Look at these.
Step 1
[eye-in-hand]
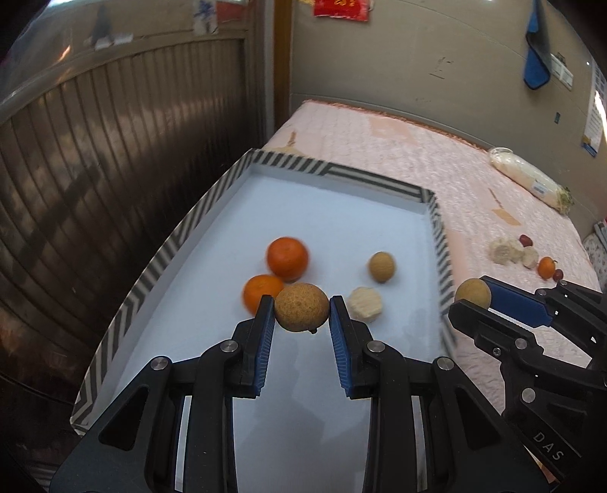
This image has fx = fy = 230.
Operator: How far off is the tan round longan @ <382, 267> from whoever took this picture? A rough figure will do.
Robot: Roughly 18 cm.
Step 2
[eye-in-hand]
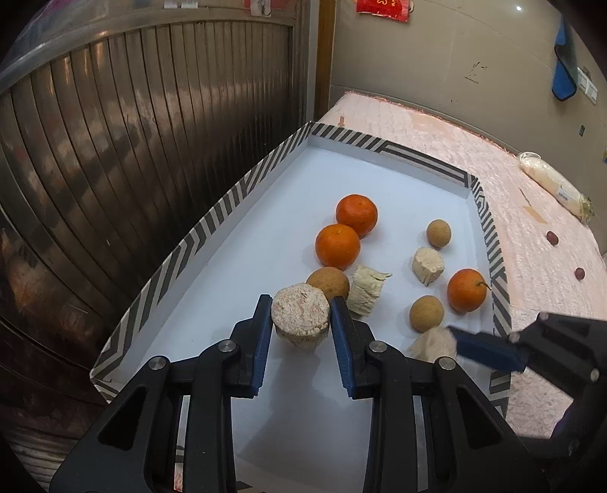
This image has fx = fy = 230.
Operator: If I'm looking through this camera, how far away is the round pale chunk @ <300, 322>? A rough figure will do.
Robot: About 11 cm.
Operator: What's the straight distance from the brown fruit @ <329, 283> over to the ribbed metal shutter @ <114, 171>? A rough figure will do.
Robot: Around 24 cm.
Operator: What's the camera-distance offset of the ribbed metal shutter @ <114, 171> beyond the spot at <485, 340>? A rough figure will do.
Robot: Approximately 9 cm.
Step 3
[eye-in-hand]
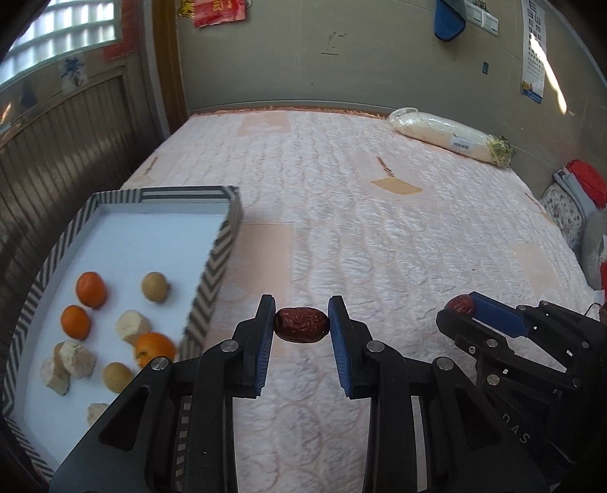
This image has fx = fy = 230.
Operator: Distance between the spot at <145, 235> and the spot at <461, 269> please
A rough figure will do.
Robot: Approximately 34 cm.
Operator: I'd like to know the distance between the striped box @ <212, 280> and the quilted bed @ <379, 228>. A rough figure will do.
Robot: 17 cm
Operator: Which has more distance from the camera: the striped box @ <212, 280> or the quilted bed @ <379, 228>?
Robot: The quilted bed sits farther back.
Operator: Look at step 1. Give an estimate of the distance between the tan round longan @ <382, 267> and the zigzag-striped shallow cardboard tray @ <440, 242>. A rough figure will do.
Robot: ~7 cm
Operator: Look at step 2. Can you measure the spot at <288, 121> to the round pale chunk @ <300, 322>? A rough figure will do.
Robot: I'd say 60 cm.
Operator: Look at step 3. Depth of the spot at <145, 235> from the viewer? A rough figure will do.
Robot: 22 cm, roughly.
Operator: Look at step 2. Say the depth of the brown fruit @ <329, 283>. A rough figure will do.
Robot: That's 13 cm.
